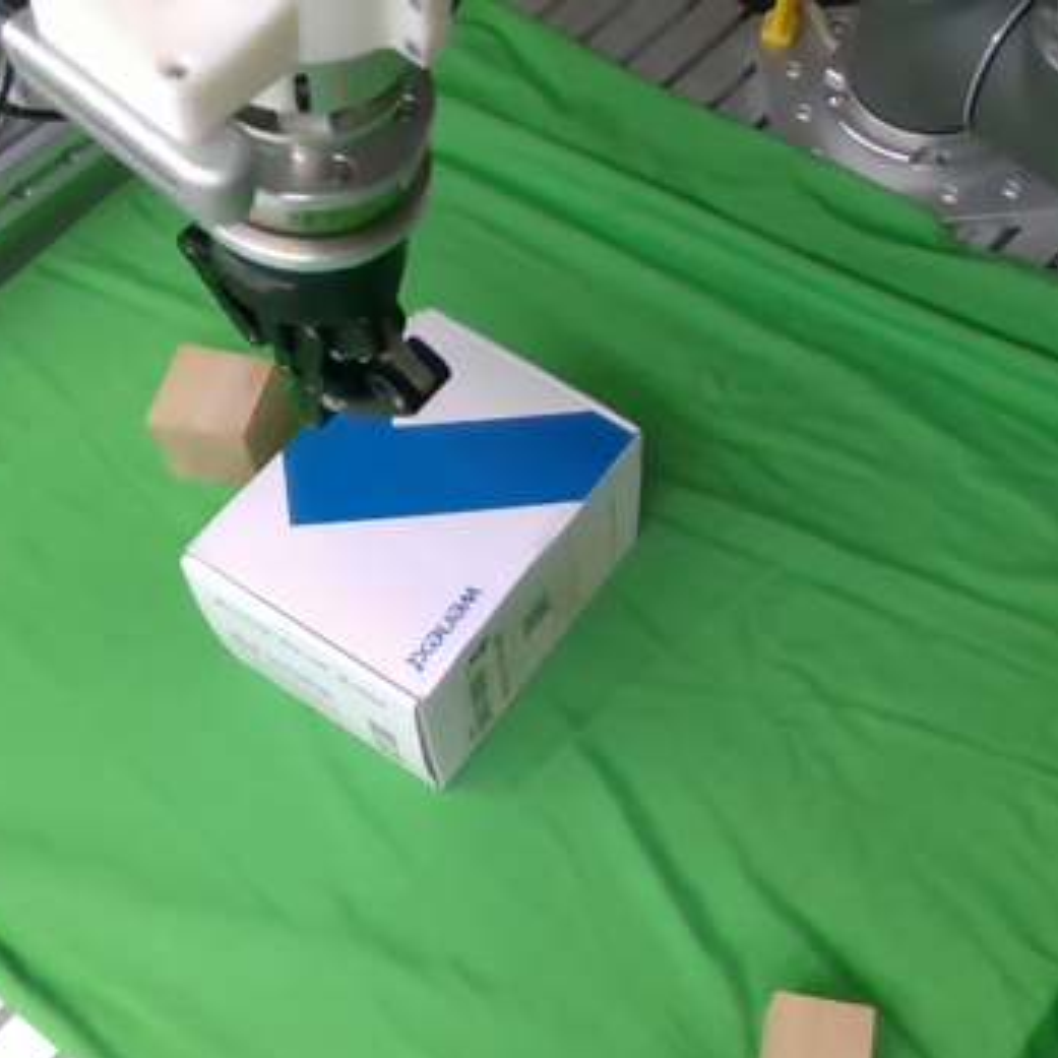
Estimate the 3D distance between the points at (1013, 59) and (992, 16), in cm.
3.2
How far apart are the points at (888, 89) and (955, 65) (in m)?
0.065
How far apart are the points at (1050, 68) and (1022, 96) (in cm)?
4.1
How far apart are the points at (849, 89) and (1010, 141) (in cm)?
14.8
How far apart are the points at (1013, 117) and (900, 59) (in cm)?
9.2
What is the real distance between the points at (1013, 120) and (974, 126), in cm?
3.9
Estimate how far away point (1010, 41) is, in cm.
89.2
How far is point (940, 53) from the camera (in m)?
0.921
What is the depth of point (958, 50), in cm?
91.2
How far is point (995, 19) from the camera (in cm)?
89.6
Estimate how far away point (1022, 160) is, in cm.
93.0
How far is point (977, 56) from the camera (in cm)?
90.6
